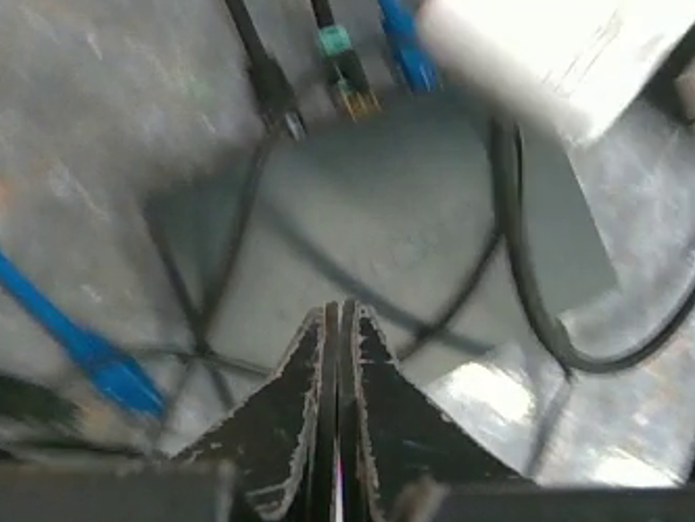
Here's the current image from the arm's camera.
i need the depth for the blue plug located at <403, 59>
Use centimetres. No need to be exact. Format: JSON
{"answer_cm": 31}
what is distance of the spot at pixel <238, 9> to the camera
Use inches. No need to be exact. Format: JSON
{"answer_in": 12}
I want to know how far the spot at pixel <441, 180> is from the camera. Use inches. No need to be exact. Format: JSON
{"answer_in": 12}
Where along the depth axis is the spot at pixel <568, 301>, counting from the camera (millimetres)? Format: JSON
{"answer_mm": 317}
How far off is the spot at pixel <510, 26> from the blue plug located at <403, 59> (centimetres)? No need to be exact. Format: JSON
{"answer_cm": 18}
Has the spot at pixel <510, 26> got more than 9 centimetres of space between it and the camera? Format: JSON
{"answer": true}
